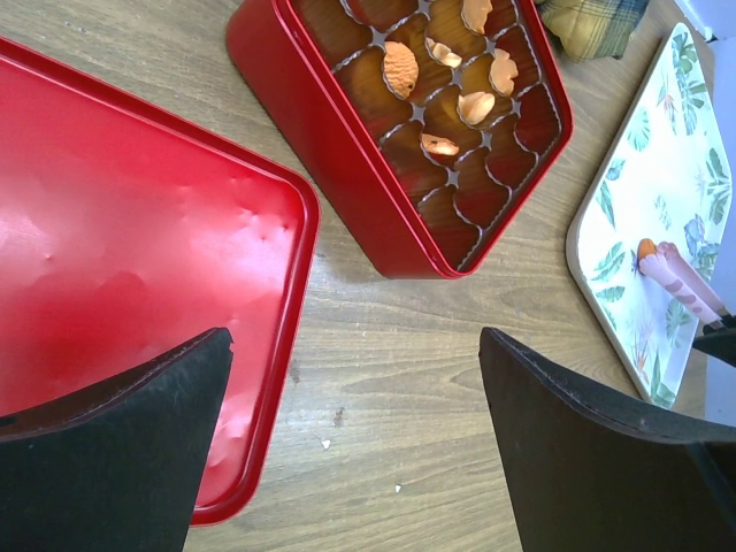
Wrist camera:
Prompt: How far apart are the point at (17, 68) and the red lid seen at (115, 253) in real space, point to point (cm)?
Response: 8.2 centimeters.

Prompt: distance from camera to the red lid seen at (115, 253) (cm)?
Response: 20.3 centimeters.

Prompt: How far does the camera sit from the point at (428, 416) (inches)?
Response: 12.7 inches.

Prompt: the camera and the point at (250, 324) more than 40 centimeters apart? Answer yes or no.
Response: No.

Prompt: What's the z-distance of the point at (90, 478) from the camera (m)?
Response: 0.078 meters.

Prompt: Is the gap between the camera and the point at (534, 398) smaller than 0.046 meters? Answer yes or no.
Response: No.

